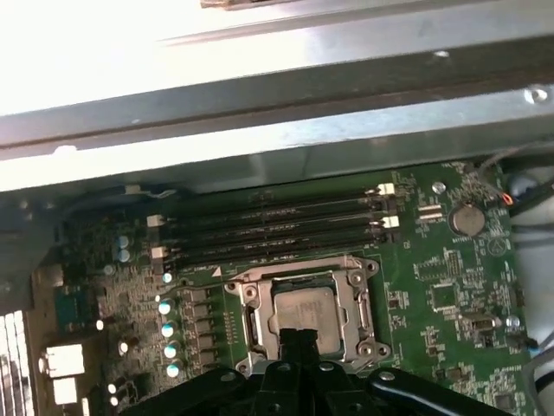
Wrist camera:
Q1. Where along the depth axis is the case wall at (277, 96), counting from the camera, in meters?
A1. I'd say 0.082 meters.

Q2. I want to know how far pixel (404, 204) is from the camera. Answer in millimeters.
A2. Estimated at 229 millimeters.

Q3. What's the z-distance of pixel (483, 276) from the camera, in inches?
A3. 8.9 inches or so.

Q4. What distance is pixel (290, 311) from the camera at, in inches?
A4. 8.7 inches.

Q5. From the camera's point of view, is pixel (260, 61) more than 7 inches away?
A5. Yes

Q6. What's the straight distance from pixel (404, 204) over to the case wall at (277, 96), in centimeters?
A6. ~17.2 centimeters

